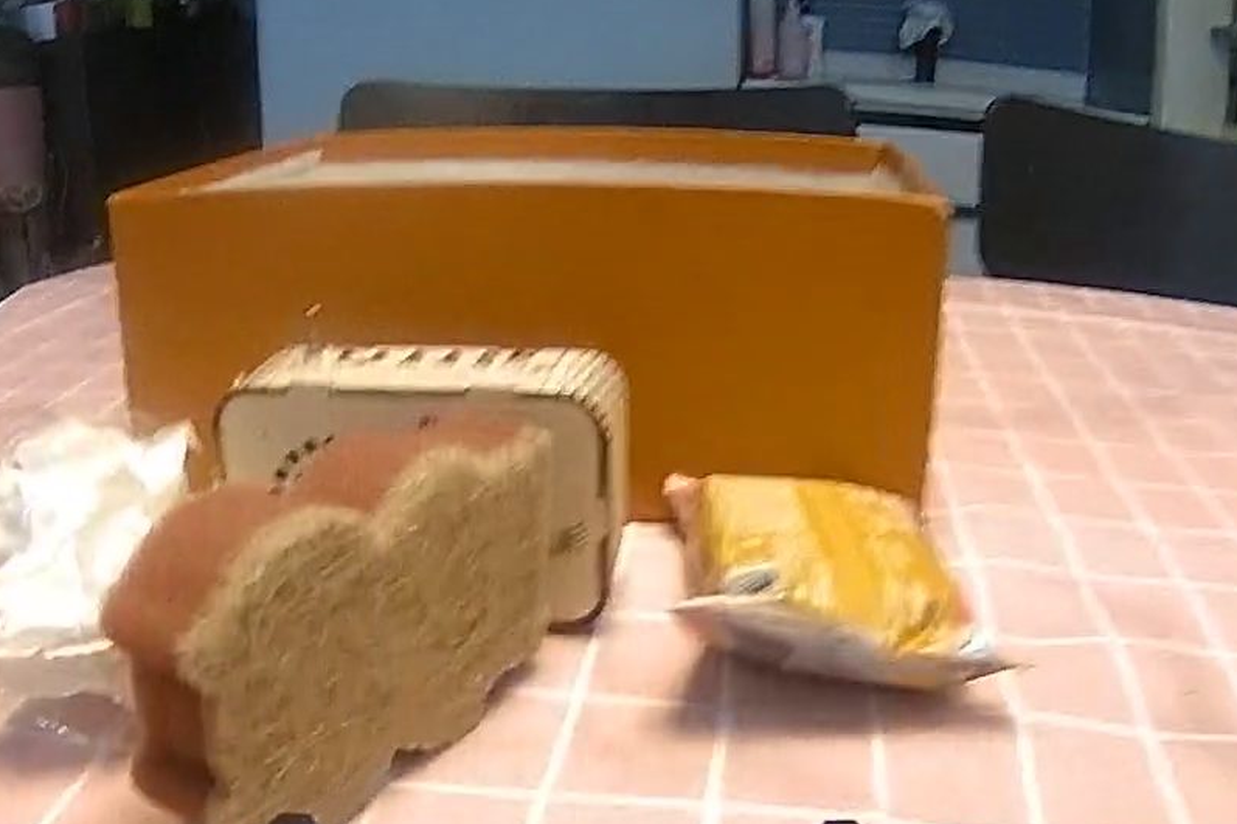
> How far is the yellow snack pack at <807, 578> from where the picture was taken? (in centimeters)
roughly 29.7 cm
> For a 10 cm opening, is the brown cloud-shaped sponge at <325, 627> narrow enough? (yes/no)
yes
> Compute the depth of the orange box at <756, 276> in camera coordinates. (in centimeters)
roughly 35.9 cm
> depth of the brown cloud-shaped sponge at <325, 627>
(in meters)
roughly 0.232 m
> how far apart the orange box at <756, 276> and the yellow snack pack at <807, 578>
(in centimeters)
roughly 11.4 cm
